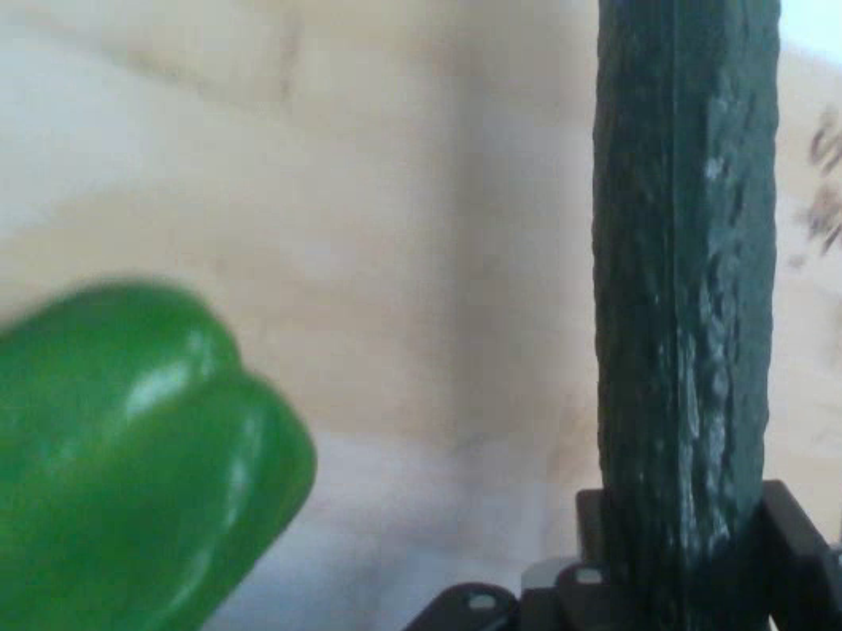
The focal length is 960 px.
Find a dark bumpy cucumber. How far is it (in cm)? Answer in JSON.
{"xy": [687, 318], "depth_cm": 15.7}
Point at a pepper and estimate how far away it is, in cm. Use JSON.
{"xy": [129, 509], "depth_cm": 16.5}
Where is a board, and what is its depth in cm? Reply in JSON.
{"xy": [399, 270], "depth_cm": 24.3}
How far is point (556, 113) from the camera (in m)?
0.26
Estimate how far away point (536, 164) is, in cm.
25.9
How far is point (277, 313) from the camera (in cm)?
23.3
